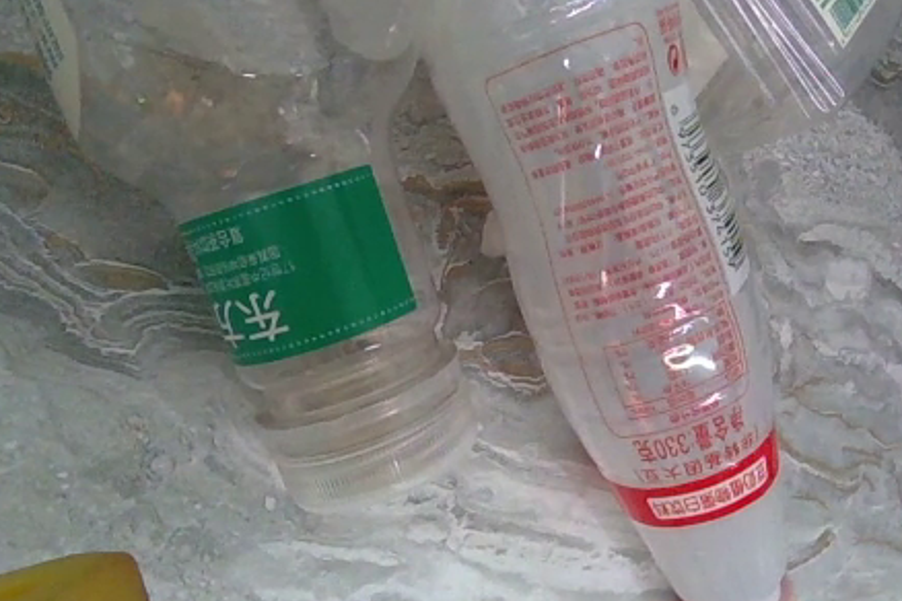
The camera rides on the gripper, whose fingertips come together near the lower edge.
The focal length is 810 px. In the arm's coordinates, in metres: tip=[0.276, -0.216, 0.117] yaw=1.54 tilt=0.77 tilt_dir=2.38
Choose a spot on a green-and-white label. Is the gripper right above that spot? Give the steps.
Green-and-white label: pixel (299, 264)
Going straight down, the gripper lands at: (356, 515)
Gap right in the picture ≈ -0.014 m
Gap up in the picture ≈ 0.044 m
Picture right, in the arm's axes = (cos(yaw), sin(yaw)) = (cos(1.54), sin(1.54)) = (0.031, 1.000)
Picture up, in the arm's axes = (-sin(yaw), cos(yaw)) = (-1.000, 0.031)
Move = gap right × picture right + gap up × picture up = -0.014 × (0.031, 1.000) + 0.044 × (-1.000, 0.031) = (-0.044, -0.013) m
New position = tip + move = (0.276, -0.216) + (-0.044, -0.013) = (0.232, -0.229) m
Length of the move = √((-0.044)² + (-0.013)²) = 0.046 m
Lined up (within 0.02 m)? 0.046 ≥ 0.02, so no
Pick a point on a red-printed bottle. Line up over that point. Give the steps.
Red-printed bottle: pixel (554, 52)
Going straight down, the gripper lands at: (356, 515)
Gap right in the picture ≈ 0.030 m
Gap up in the picture ≈ 0.086 m
Picture right, in the arm's axes = (cos(yaw), sin(yaw)) = (cos(1.54), sin(1.54)) = (0.031, 1.000)
Picture up, in the arm's axes = (-sin(yaw), cos(yaw)) = (-1.000, 0.031)
Move = gap right × picture right + gap up × picture up = 0.030 × (0.031, 1.000) + 0.086 × (-1.000, 0.031) = (-0.085, 0.033) m
New position = tip + move = (0.276, -0.216) + (-0.085, 0.033) = (0.191, -0.183) m
Length of the move = √((-0.085)² + 0.033²) = 0.091 m
Lined up before the move (within 0.02 m)? 0.091 ≥ 0.02, so no
